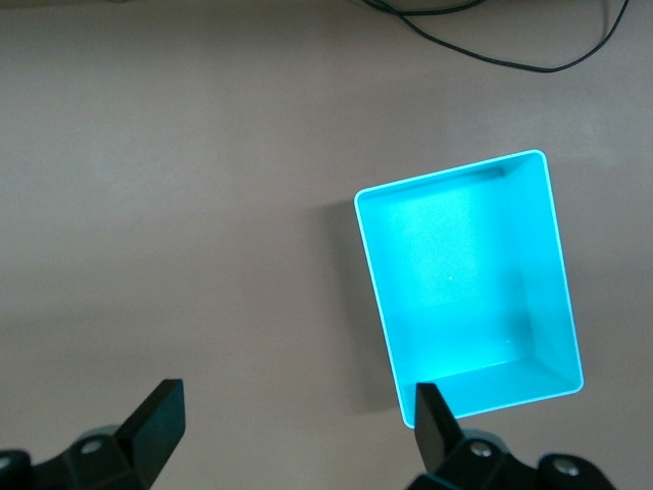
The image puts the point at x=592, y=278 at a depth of 59.5 cm.
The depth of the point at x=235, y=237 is 59.0 cm.
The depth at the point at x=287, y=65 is 56.4 cm.
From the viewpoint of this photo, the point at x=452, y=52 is 56.2 cm away.
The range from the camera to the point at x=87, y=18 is 55.8 cm.
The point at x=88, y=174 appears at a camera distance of 58.1 cm.
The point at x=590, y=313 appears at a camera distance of 60.0 cm.
